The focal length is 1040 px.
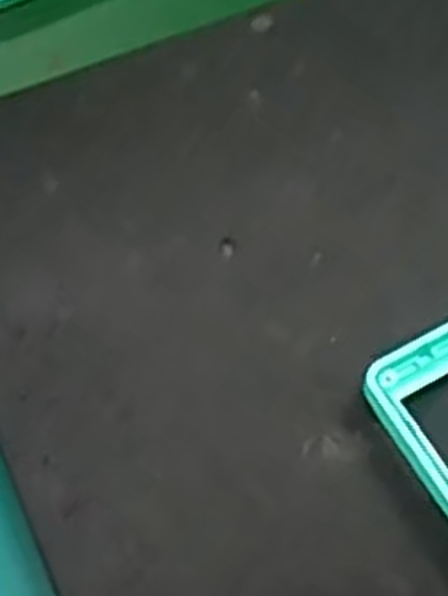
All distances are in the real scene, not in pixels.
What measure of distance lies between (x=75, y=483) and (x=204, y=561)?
0.045 meters

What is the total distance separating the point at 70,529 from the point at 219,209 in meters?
0.122

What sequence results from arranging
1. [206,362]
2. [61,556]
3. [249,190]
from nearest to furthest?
[61,556], [206,362], [249,190]

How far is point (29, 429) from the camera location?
0.316 meters

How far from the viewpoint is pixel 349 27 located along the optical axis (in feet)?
1.291

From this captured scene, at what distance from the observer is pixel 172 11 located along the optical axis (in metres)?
0.443

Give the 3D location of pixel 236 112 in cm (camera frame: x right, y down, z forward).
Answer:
(0.5, -6.7, 37.7)

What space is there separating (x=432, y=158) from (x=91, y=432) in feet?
0.518

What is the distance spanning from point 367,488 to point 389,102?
0.147 metres

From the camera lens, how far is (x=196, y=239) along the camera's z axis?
352 millimetres

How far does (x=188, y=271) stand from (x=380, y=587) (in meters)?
0.119

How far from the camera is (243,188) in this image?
0.363 metres

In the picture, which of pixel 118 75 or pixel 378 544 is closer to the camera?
pixel 378 544

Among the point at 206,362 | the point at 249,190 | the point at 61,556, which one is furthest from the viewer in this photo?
the point at 249,190

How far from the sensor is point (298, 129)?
37.4 cm

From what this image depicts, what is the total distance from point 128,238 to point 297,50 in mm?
101

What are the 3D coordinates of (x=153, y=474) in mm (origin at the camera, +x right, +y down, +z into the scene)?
(-21, 52, 307)

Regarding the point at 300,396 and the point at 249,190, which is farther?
the point at 249,190

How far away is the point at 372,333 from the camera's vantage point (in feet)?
1.105

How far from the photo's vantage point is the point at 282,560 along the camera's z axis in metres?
0.300

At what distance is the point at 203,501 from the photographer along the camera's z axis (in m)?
0.305

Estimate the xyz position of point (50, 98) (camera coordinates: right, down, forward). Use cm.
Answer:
(-6.2, -7.2, 37.6)
